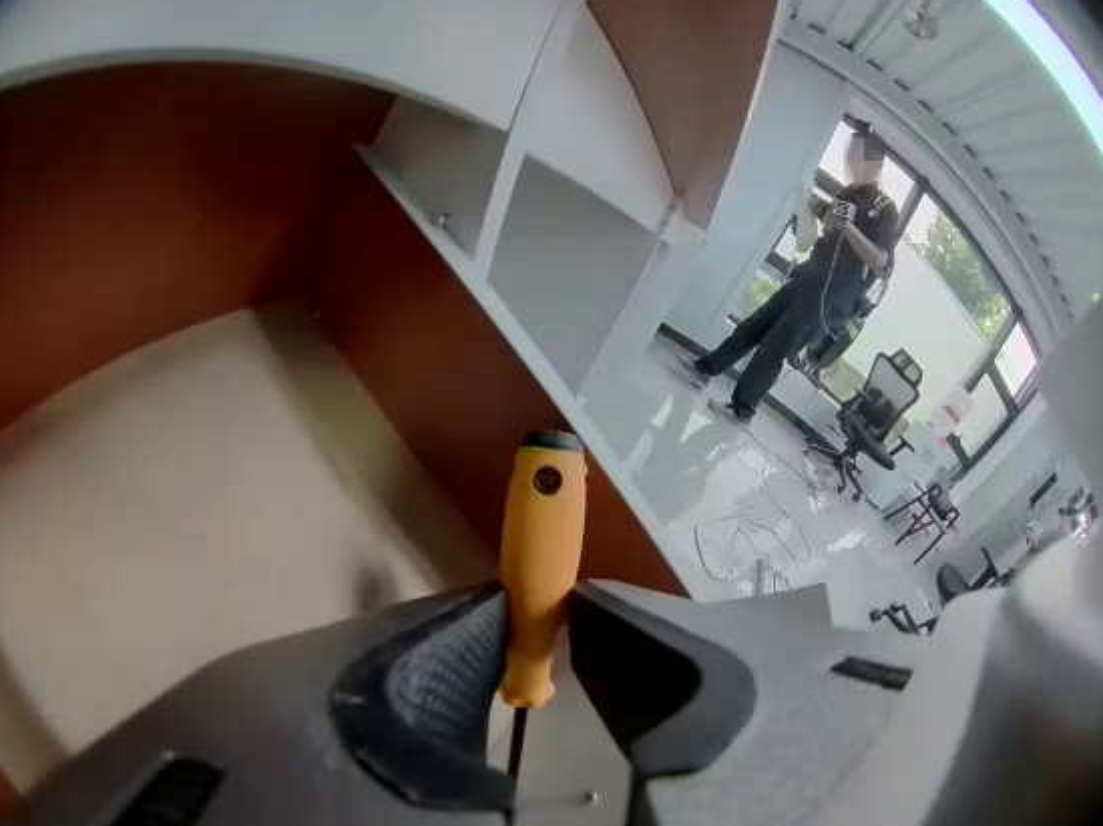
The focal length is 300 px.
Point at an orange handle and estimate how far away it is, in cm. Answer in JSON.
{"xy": [543, 525], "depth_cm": 9.3}
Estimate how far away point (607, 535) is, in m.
0.122
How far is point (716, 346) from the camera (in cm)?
241.8
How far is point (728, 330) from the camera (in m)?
2.303
